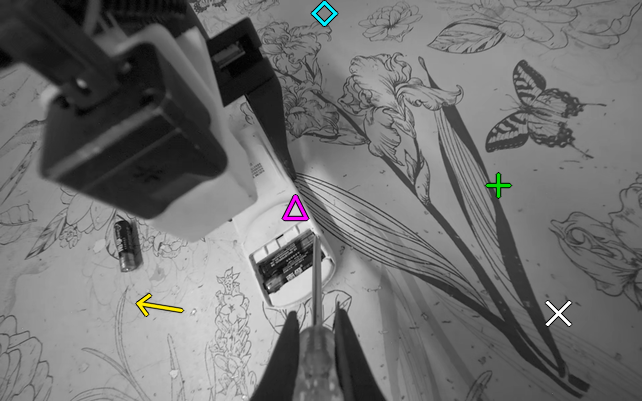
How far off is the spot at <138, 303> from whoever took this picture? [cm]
18.0
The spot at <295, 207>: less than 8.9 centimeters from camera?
nope
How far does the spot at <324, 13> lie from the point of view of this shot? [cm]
27.0
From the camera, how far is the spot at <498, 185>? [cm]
16.7
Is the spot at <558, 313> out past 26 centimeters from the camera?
nope
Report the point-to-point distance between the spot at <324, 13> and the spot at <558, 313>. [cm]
33.0
